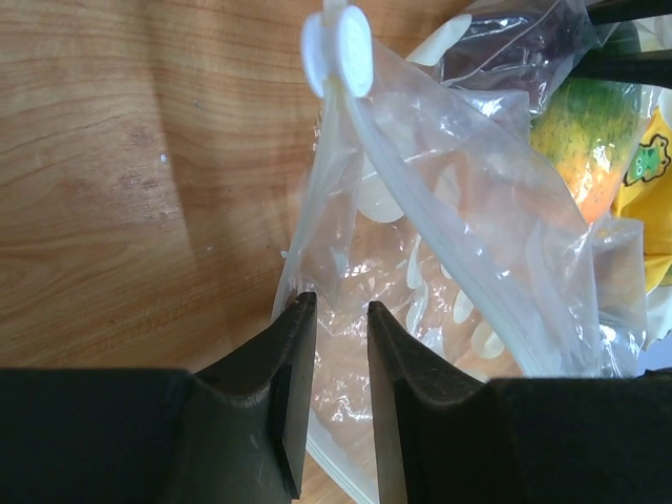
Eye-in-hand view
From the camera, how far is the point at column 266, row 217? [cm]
13 cm
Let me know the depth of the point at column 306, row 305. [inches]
5 in
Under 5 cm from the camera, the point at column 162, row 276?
no
